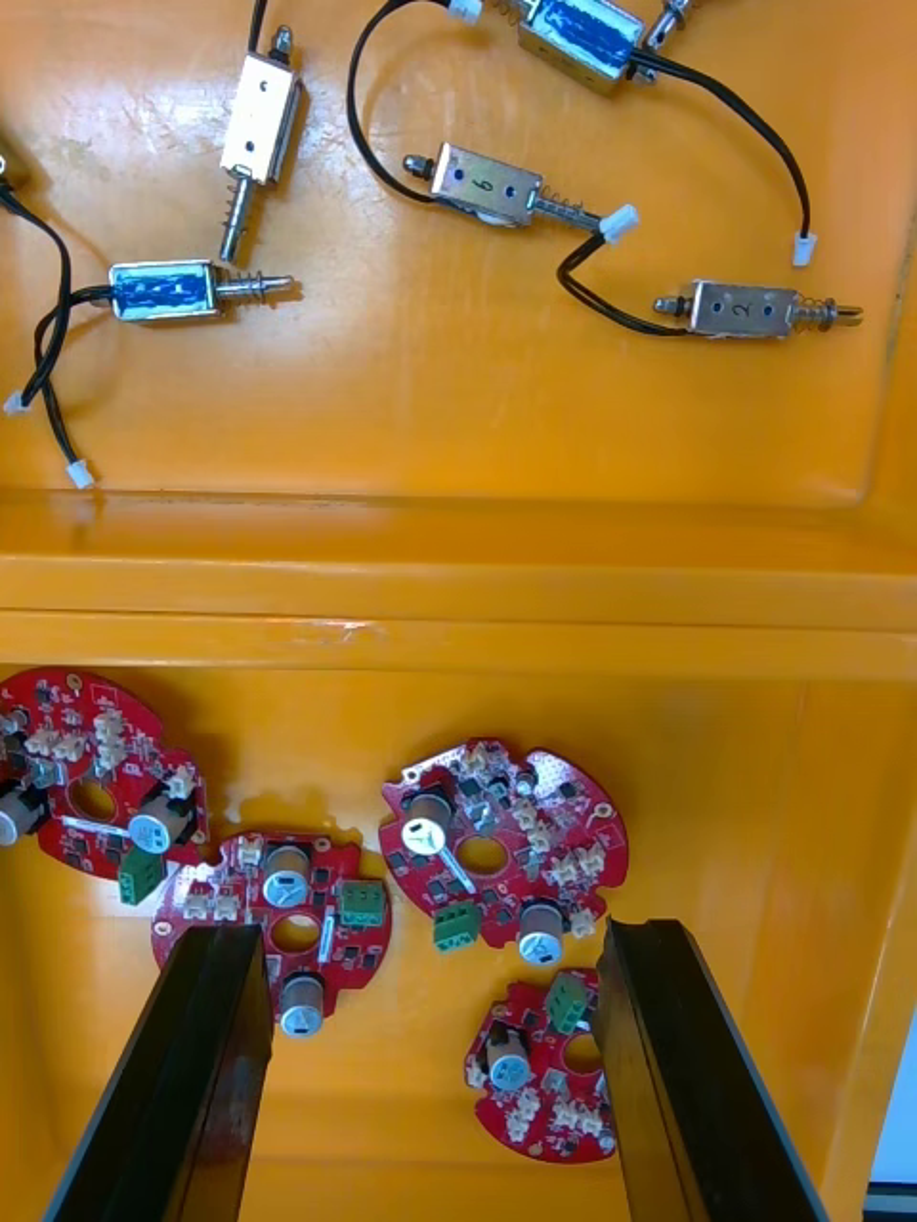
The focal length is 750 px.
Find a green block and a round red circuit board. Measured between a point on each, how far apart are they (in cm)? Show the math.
Green block: pixel (453, 927), depth ≈ 28.3 cm
Round red circuit board: pixel (67, 736), depth ≈ 26.1 cm
Difference in the image plane ≈ 15.5 cm
Depth difference = 28.3 - 26.1 = 2.2 cm
Total distance = sqrt(difference in the image plane^2 + depth difference^2) = sqrt(15.5^2 + 2.2^2) = 15.7 cm
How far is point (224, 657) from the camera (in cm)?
19.7
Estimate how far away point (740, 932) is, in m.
0.30
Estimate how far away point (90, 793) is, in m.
0.28
